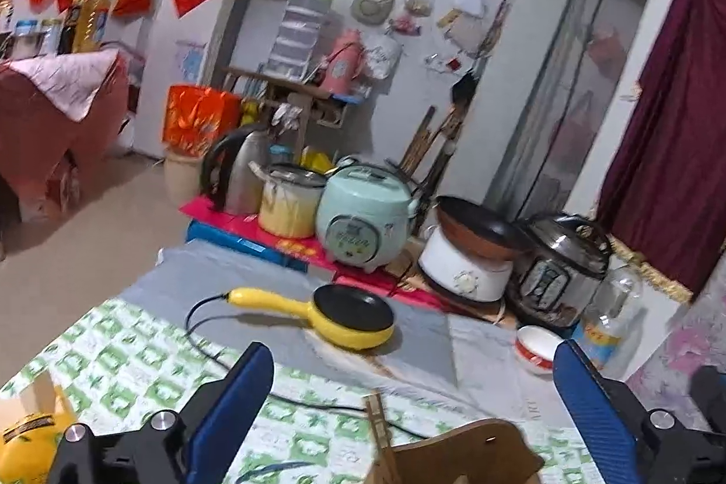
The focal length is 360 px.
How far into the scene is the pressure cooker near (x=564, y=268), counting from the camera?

I'd say 80.1 centimetres.

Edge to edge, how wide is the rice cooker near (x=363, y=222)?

21.3 centimetres wide.

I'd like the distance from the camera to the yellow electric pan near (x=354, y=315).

I'd say 58.9 centimetres.

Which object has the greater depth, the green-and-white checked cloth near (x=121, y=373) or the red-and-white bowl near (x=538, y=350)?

My answer is the red-and-white bowl.

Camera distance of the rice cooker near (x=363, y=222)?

Roughly 73.8 centimetres from the viewpoint.

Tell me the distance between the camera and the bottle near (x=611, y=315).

Approximately 70.1 centimetres.

